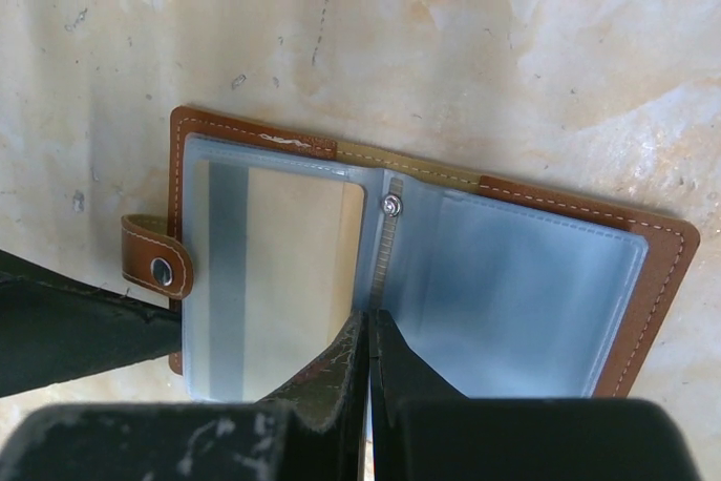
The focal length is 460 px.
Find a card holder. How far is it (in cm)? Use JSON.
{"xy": [500, 278], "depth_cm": 13.5}
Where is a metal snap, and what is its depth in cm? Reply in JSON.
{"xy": [163, 275], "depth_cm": 14.9}
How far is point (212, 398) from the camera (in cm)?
16.9
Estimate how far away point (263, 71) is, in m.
0.139
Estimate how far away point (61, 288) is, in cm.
13.6
